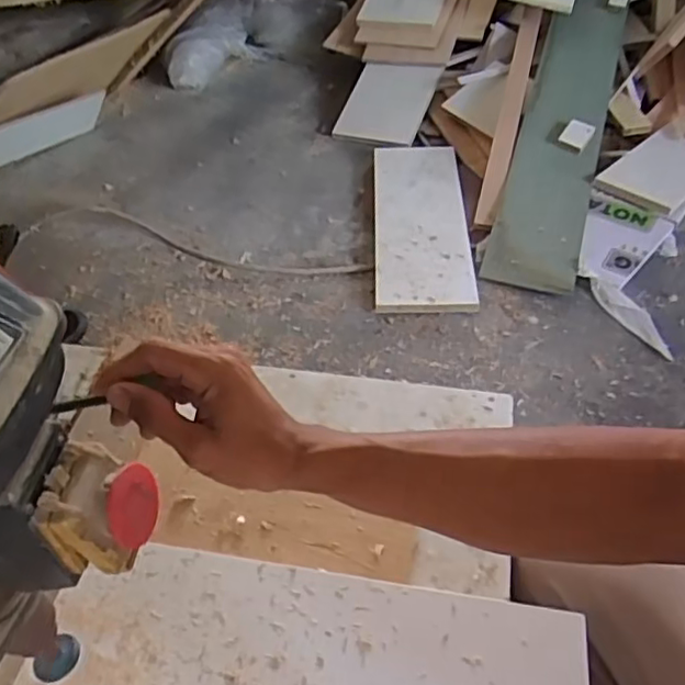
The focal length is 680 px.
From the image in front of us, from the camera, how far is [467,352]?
1.042 meters

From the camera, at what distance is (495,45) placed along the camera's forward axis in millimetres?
1467

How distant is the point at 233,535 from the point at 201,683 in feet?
0.417

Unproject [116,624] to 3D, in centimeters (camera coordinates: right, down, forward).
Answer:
(-17.6, 22.0, 52.6)

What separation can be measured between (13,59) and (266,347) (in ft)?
3.400

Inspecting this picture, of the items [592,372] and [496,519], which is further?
[592,372]

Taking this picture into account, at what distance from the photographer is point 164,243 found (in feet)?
4.139

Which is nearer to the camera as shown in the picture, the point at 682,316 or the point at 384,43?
the point at 682,316

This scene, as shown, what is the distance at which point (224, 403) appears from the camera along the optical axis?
1.341 ft

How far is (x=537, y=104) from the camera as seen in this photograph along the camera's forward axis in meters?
1.349

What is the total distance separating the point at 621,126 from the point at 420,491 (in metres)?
1.229

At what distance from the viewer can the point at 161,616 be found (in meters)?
0.531

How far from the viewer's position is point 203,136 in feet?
4.796

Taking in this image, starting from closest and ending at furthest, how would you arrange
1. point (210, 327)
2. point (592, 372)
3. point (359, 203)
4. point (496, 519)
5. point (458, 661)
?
point (496, 519) < point (458, 661) < point (592, 372) < point (210, 327) < point (359, 203)

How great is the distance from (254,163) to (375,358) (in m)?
0.629

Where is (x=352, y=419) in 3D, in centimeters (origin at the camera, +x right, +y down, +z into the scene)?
(1.1, 8.0, 69.7)

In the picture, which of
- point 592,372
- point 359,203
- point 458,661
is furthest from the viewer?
point 359,203

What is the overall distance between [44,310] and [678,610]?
49.0cm

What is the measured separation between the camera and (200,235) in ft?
4.169

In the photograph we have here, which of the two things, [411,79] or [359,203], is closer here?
[359,203]

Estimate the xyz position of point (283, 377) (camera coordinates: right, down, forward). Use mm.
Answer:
(-63, 37, 727)

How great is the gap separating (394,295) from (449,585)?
1.981 feet

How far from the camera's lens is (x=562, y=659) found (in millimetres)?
495
